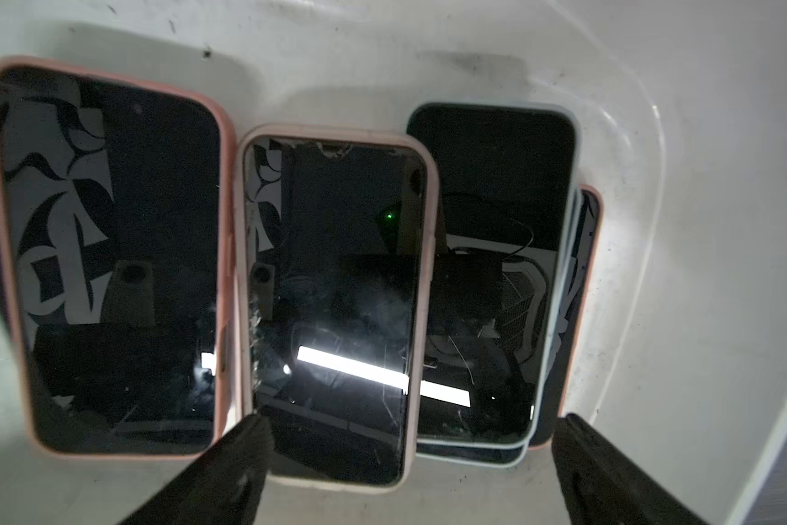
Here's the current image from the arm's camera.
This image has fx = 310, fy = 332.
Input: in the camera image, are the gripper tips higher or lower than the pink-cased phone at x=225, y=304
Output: lower
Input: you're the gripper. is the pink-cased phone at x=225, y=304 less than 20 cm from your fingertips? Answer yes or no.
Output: yes
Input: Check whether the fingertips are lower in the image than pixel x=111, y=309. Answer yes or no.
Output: yes
